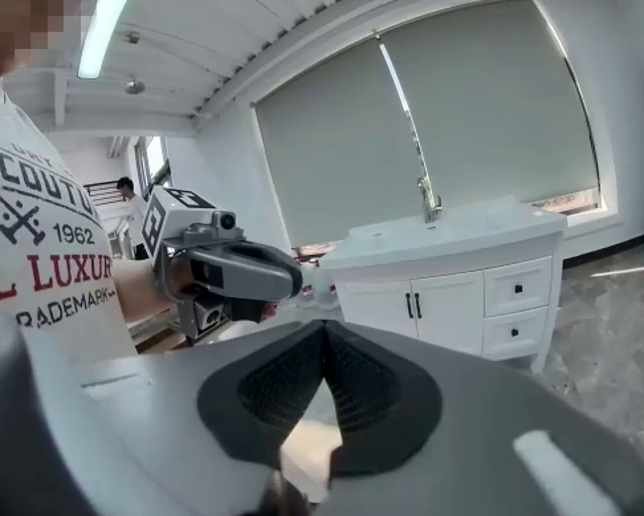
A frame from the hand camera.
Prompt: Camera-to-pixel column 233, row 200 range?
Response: I'd estimate 263 centimeters.

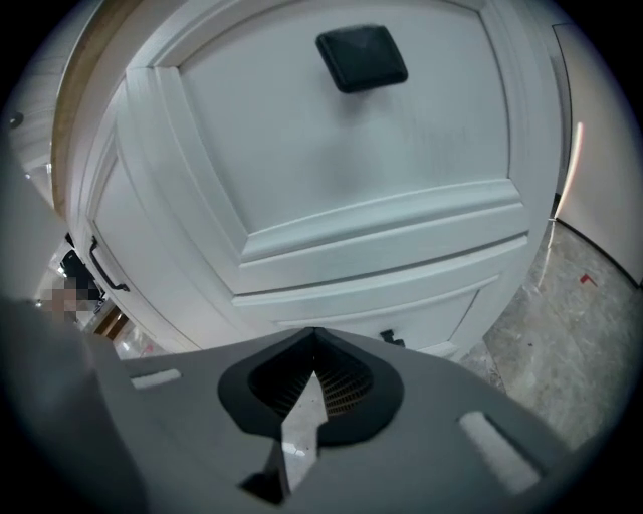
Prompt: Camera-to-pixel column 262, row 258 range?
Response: I'd estimate 12 centimeters.

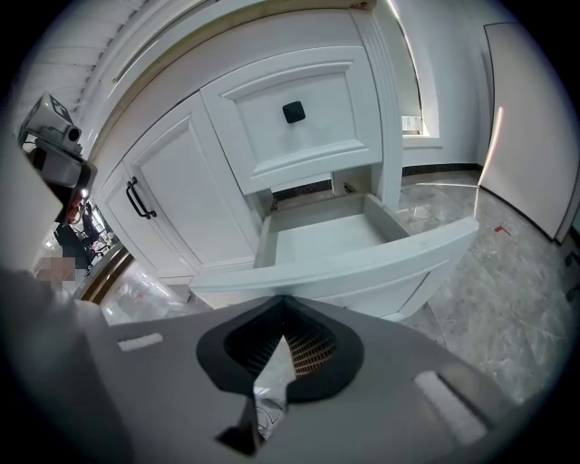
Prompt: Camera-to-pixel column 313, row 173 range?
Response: I'd estimate 25 centimeters.

